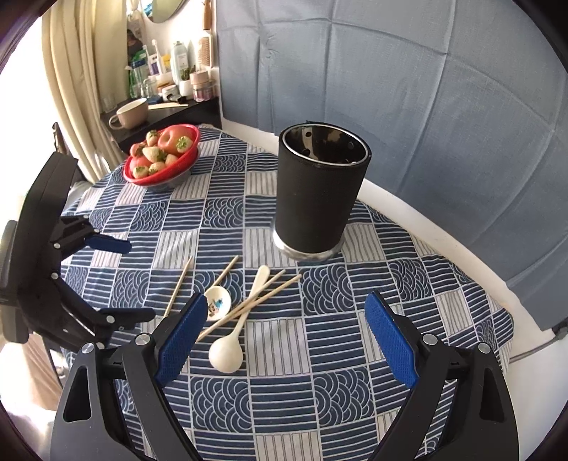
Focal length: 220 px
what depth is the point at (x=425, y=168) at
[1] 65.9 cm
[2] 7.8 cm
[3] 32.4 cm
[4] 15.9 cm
[3]
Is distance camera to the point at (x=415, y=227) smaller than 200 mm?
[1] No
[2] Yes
[1]
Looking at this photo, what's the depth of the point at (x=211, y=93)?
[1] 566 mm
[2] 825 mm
[1]
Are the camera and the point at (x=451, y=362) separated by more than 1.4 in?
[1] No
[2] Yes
[2]
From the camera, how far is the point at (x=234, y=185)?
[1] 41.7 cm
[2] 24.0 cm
[1]
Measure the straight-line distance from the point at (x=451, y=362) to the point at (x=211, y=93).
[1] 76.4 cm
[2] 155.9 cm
[1]
